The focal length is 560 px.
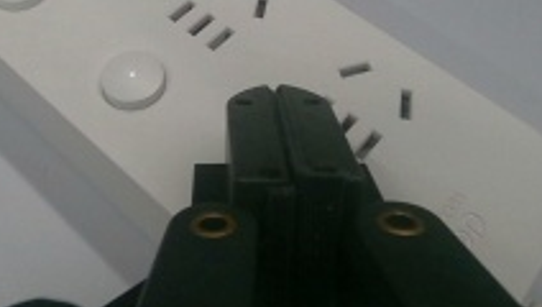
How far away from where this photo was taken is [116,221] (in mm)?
138

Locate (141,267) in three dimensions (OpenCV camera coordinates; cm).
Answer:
(-3.1, 2.7, 13.4)

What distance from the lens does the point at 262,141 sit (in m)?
0.082

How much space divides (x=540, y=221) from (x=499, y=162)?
1.3cm

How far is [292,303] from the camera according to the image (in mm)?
78

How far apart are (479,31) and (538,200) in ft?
0.259

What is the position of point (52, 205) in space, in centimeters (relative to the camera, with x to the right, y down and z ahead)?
(-5.6, 1.3, 13.8)

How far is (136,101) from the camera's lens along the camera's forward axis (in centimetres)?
11.7

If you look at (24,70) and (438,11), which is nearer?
(24,70)

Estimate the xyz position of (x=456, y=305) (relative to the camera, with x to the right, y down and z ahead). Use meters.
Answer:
(0.018, 0.015, 0.059)

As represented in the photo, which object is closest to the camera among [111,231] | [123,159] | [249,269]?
[249,269]

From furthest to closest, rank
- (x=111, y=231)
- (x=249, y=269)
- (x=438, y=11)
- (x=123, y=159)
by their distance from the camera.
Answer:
(x=438, y=11) > (x=111, y=231) > (x=123, y=159) > (x=249, y=269)

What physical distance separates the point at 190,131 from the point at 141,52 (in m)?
0.023

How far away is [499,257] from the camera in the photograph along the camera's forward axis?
0.110 meters

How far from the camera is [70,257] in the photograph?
0.437 feet

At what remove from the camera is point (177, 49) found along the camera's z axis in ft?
0.410

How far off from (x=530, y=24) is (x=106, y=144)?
0.463 feet

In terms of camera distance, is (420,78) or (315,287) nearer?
(315,287)

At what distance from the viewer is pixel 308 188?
7.3 centimetres

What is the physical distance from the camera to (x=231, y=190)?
0.249 feet

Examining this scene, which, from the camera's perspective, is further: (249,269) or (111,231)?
(111,231)

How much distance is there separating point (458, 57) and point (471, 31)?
1.2cm
